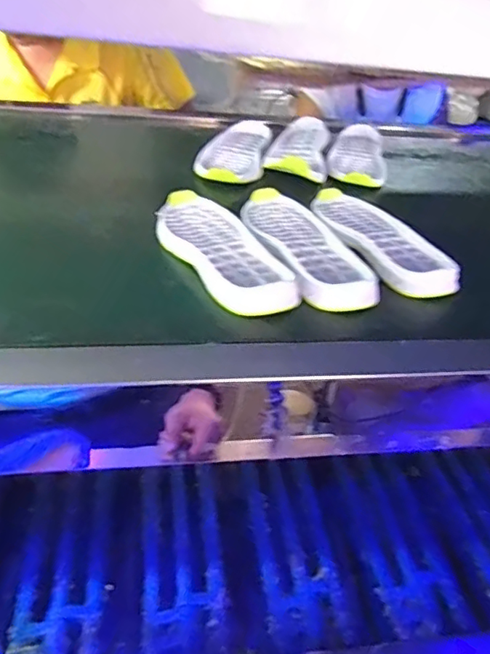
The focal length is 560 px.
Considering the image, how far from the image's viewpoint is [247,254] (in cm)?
55.3

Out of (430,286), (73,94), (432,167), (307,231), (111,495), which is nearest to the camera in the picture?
(430,286)

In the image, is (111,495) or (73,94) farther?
(73,94)

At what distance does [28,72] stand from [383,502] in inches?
50.32

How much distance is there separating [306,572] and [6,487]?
0.425 metres

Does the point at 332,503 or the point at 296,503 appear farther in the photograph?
the point at 332,503

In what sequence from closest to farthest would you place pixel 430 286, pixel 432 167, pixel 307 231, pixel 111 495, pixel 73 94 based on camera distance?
pixel 430 286 < pixel 307 231 < pixel 111 495 < pixel 432 167 < pixel 73 94

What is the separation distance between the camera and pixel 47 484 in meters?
0.783

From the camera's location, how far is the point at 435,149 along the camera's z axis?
3.231 ft

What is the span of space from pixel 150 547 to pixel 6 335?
0.403m

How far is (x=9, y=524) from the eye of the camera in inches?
28.89

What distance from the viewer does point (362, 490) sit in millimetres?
869

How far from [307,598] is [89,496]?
322 millimetres

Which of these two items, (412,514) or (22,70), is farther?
(22,70)

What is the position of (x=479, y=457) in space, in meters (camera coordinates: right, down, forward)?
(0.374, 0.208, 0.880)

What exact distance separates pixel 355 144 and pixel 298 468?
20.58 inches

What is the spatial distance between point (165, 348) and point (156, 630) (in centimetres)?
38.2

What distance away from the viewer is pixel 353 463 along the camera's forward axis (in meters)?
0.897

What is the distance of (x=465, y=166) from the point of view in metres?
0.933

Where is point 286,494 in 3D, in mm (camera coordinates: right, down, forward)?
(60, 238, 794)

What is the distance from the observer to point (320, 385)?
3.400 ft

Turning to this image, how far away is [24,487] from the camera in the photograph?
30.71 inches

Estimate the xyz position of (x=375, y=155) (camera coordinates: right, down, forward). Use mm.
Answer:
(208, -273, 893)
